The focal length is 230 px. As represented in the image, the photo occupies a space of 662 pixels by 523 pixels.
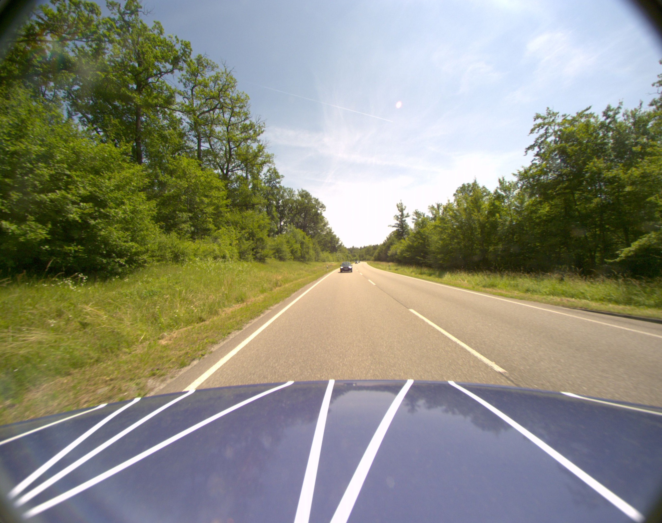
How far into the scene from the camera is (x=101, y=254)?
26.0ft

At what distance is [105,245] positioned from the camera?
25.7 ft

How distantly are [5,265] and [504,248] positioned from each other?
27.2 m

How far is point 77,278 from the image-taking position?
317 inches

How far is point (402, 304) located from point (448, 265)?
2300 centimetres

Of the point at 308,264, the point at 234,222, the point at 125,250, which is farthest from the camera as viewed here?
the point at 308,264

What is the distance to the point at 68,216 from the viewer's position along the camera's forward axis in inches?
282

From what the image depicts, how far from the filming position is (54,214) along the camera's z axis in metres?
6.70

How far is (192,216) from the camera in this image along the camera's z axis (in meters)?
19.5

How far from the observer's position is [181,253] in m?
13.8

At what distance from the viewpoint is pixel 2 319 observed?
492 centimetres

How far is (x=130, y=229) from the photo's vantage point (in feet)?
31.6

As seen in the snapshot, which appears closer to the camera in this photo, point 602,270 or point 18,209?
point 18,209

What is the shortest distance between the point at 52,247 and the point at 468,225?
2772cm

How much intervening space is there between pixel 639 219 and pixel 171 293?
73.8ft

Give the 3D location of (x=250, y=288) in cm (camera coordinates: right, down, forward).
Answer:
(-470, 142, 1337)

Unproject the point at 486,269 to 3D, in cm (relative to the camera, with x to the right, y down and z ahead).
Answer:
(1537, 48, 2316)

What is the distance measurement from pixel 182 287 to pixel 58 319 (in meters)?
4.36

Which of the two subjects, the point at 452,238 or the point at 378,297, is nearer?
the point at 378,297

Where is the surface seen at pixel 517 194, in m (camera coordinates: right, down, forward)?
(16.41, -6.12, 20.59)

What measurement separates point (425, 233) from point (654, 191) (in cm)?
2467

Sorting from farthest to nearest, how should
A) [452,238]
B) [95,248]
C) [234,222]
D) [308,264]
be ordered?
1. [308,264]
2. [234,222]
3. [452,238]
4. [95,248]

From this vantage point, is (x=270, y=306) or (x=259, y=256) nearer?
(x=270, y=306)
